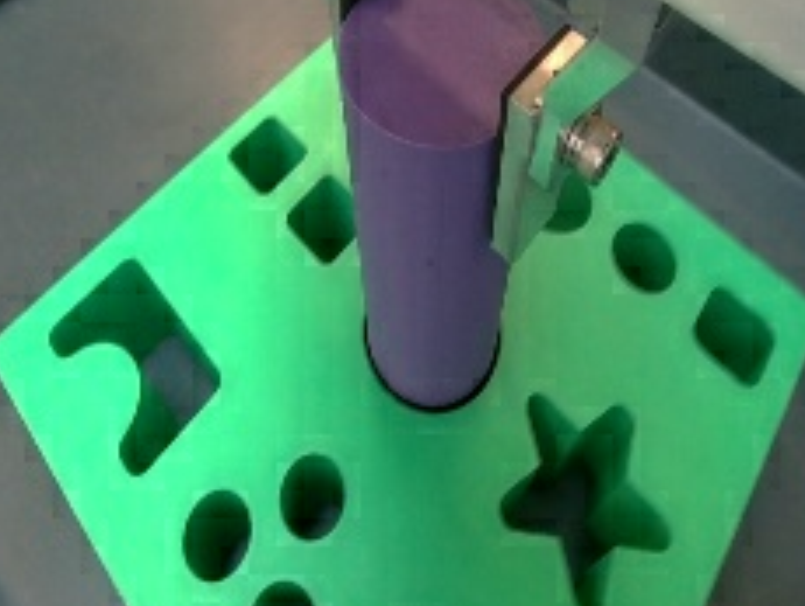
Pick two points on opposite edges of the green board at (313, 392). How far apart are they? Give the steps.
True size ≈ 25.2 cm
Edge pixels: (53, 287), (721, 559)
Size in the image = √((721 − 53)² + (559 − 287)²) = 721 px
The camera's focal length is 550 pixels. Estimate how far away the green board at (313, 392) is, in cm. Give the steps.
Depth = focal length × true size / size in the image = 550 × 25.2 / 721 = 19.2 cm
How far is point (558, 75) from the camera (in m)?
0.103
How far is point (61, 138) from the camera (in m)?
0.312
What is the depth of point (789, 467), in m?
0.239
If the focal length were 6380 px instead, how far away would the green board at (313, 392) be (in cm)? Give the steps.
Depth = focal length × true size / size in the image = 6380 × 25.2 / 721 = 223.0 cm
